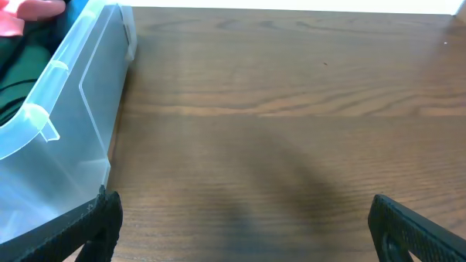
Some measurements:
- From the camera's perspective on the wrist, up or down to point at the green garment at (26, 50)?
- Up
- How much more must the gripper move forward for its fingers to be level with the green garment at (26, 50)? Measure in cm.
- 15.1 centimeters
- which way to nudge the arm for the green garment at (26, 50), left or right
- Left
